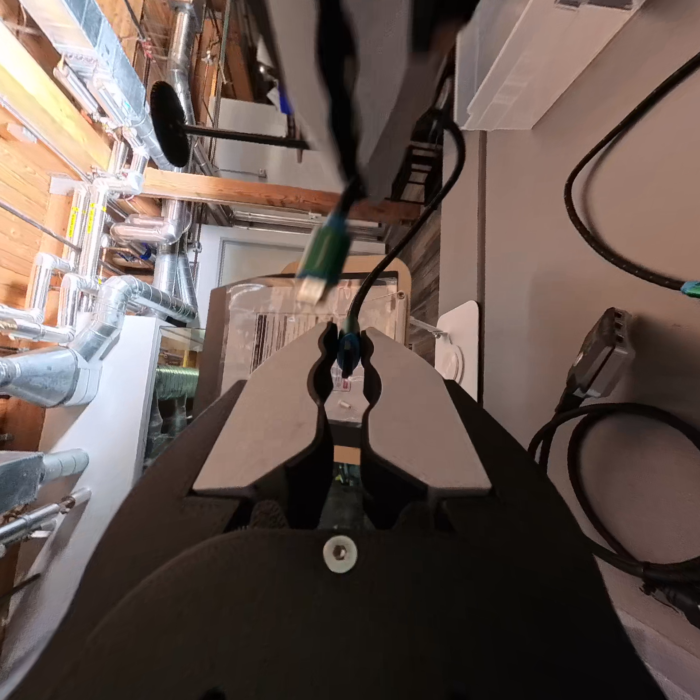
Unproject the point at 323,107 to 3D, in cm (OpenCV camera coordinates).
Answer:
(-1.1, -10.6, 12.8)

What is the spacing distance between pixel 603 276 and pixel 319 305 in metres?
0.368

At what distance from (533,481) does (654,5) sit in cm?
43.6

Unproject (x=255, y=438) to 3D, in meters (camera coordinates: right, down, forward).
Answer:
(-0.024, 0.023, 0.075)

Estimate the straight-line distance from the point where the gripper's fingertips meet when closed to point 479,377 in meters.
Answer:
0.395

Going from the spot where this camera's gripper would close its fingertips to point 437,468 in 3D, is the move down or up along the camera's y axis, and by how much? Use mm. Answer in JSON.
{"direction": "down", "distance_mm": 37}

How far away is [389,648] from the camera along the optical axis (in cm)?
4.0

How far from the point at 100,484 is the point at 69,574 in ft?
2.287

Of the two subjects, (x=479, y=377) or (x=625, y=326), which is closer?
(x=625, y=326)

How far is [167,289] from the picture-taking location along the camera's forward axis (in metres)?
3.209

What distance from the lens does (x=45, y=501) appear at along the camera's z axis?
2377mm

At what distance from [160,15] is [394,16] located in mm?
5850

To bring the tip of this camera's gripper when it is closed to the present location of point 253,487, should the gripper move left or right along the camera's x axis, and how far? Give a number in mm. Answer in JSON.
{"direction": "left", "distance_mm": 21}

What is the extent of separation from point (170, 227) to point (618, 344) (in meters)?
3.618

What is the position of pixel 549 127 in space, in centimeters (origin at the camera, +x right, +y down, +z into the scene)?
(24.7, -27.5, 36.3)

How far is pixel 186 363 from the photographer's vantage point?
14.892ft

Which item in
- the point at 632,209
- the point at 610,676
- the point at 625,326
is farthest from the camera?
the point at 632,209

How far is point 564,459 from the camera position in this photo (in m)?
0.303

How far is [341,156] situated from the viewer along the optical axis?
0.137 metres

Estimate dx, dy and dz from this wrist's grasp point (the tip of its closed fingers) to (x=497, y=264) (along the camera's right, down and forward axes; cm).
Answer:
(22.6, -12.2, 30.6)

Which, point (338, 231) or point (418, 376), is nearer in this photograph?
point (418, 376)

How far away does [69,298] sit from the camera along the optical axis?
7.251 feet

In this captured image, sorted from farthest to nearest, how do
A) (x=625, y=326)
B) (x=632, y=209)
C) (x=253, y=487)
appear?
(x=632, y=209)
(x=625, y=326)
(x=253, y=487)

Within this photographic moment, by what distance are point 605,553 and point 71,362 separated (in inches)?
119.73

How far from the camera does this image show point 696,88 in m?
0.218

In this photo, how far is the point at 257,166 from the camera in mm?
4982

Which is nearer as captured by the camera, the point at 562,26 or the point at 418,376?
the point at 418,376
